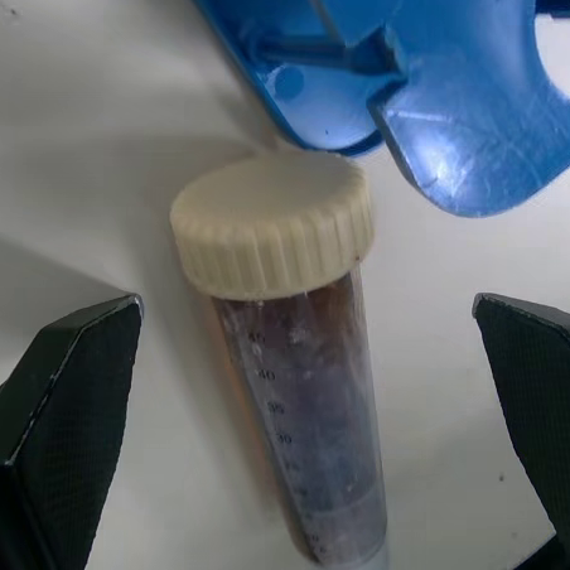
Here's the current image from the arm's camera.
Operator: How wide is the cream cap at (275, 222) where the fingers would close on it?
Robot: 35 millimetres or so.
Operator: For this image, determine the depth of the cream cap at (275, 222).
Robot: I'd estimate 82 millimetres.
